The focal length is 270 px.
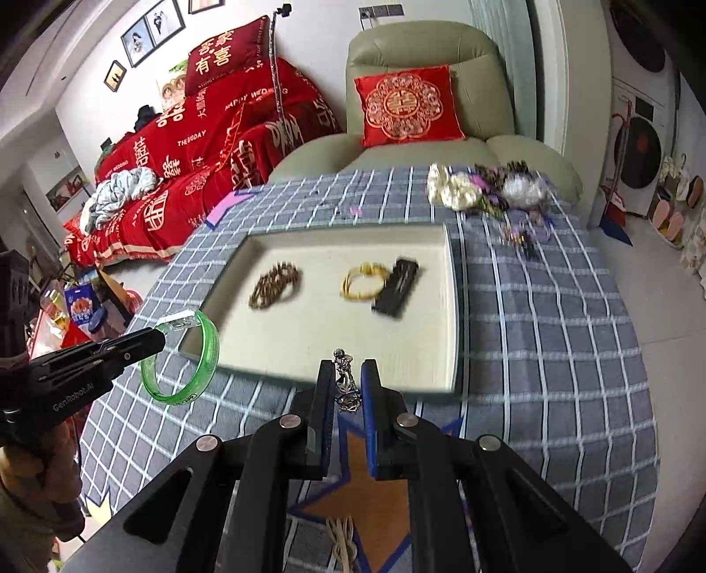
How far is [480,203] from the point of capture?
1.148 ft

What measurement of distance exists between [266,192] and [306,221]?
8.39 inches

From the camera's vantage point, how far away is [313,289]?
1.062 ft

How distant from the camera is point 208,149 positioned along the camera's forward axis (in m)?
1.401

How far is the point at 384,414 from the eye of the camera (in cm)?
8.3

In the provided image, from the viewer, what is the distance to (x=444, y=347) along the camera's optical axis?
0.241 metres

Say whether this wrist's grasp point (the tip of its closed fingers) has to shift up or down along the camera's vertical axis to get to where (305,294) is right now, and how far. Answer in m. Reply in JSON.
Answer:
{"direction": "up", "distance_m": 0.045}

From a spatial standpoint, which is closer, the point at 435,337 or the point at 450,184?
the point at 435,337

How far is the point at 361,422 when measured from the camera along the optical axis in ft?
0.710

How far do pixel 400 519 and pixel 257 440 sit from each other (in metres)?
0.167

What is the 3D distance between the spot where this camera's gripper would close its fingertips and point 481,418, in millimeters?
142

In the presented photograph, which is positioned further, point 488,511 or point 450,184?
point 450,184

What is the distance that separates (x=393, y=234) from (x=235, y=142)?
1033mm

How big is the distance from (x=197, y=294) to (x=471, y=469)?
42.2 cm

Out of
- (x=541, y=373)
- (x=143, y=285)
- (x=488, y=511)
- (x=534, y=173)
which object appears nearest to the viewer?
(x=488, y=511)

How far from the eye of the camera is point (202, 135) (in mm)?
1366

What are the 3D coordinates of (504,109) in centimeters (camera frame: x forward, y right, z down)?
(79.4, 67.9, -82.5)

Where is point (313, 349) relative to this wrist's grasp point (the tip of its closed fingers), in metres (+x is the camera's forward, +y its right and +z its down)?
(0.141, -0.033, 0.012)

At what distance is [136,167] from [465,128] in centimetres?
236.0

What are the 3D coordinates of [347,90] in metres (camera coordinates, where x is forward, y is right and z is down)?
(1.035, 0.008, -1.033)

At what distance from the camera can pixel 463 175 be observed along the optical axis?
0.365m

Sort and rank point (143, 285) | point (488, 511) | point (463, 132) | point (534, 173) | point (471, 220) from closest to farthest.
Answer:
point (488, 511) < point (471, 220) < point (534, 173) < point (463, 132) < point (143, 285)

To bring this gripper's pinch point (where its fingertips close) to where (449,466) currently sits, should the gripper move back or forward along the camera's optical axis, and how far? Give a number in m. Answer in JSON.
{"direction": "back", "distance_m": 0.072}

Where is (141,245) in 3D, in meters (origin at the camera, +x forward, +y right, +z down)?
(1.365, -1.318, -0.362)

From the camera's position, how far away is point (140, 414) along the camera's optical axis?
259 mm

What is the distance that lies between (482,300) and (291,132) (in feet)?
3.776

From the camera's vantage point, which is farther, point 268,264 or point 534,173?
point 534,173
